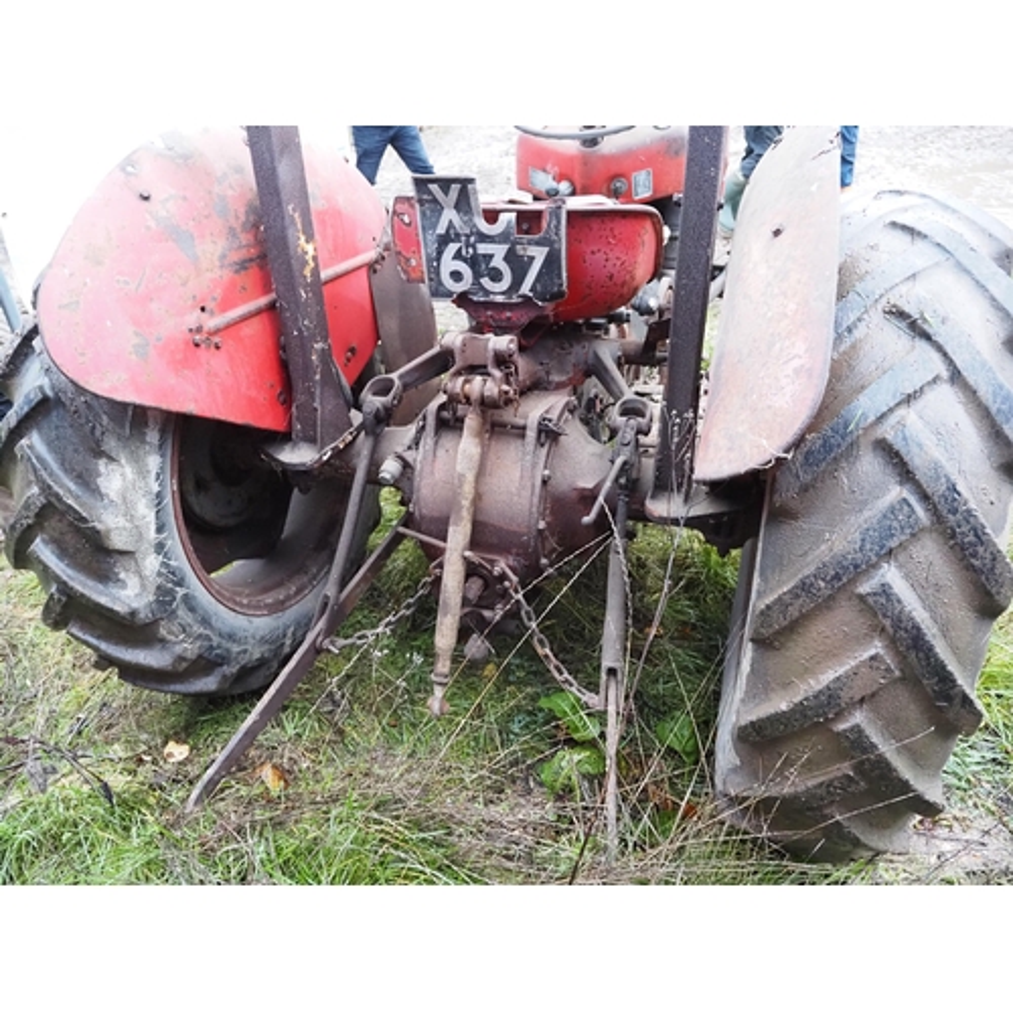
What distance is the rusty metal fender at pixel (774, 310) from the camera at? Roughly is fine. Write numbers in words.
two hundred thirteen centimetres
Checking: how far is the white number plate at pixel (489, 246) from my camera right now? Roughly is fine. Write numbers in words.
two hundred forty-five centimetres
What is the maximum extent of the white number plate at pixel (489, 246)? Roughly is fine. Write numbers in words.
thirty centimetres
